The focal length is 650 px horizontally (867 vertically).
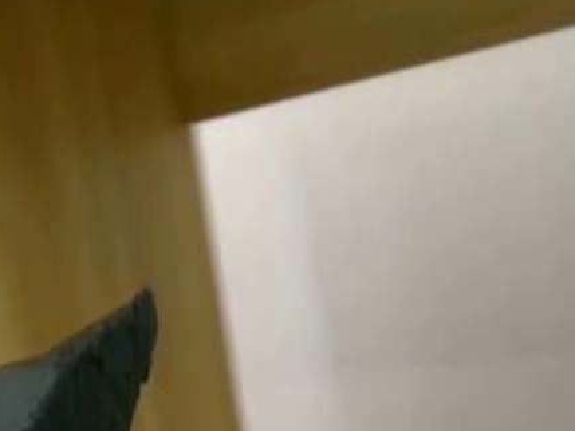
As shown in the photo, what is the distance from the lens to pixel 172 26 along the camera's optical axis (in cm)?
78.2

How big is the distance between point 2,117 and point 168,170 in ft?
0.712

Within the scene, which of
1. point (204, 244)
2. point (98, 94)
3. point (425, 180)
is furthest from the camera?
point (425, 180)

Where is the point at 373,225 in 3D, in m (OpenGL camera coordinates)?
(0.135, -0.012, -1.011)

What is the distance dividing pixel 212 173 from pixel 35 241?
54.9 centimetres

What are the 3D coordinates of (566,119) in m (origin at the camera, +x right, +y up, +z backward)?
(0.389, 0.102, -0.882)

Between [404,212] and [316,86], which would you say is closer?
[316,86]

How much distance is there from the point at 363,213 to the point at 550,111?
0.298 meters

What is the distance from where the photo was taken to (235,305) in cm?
112.1

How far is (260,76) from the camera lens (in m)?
0.744

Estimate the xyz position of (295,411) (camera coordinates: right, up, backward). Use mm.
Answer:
(15, -251, -1098)

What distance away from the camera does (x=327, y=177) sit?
1.034 meters

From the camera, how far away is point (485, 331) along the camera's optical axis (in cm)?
95.5

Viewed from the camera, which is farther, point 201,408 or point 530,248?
point 530,248

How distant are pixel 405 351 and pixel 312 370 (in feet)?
0.532

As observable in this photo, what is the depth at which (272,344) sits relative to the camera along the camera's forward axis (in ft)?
3.621

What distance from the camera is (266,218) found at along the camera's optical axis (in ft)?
3.558

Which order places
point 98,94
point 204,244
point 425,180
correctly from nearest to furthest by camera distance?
point 98,94 → point 204,244 → point 425,180

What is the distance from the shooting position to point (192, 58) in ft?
2.547

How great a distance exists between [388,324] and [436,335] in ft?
0.256

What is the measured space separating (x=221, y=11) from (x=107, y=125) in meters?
0.167

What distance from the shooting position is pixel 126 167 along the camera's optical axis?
690 mm

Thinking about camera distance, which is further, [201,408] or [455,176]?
[455,176]
